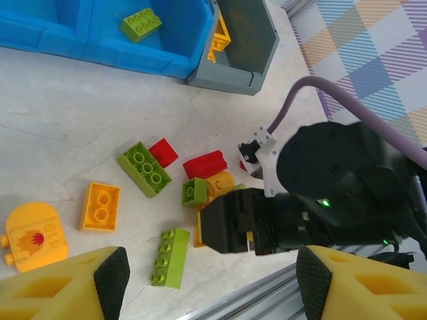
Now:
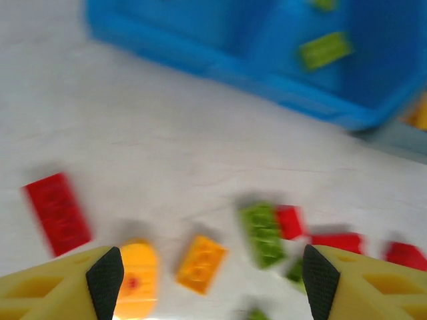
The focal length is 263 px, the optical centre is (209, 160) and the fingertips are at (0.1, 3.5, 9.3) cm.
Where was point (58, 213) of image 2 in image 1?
out of view
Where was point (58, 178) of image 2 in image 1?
out of view
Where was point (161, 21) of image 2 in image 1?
out of view
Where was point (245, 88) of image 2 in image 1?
[84, 54]
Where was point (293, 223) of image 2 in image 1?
[165, 150]
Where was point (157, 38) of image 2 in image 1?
out of view
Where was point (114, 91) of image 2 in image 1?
out of view
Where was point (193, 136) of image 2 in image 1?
[50, 107]
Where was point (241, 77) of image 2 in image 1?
[77, 42]
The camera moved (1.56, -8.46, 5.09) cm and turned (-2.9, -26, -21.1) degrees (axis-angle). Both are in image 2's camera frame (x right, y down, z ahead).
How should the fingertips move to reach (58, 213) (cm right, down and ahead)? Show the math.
Match in image 1: out of view, so can't triangulate
Depth by eye: about 21.4 cm
Right of the camera: about -12.5 cm
Down from the camera: about 4.3 cm
Offset = (right, down, depth) - fingertips = (-12.5, 4.3, 21.4) - (0.1, 3.5, 9.3) = (-12.6, 0.8, 12.1) cm
Between the fingers? no
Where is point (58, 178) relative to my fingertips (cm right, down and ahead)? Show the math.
Match in image 1: out of view, so can't triangulate
Depth by eye: about 21.8 cm
Right of the camera: about -12.7 cm
Down from the camera: about 1.5 cm
Offset = (right, down, depth) - fingertips = (-12.7, 1.5, 21.8) - (0.1, 3.5, 9.3) = (-12.8, -2.0, 12.5) cm
Between the fingers? no
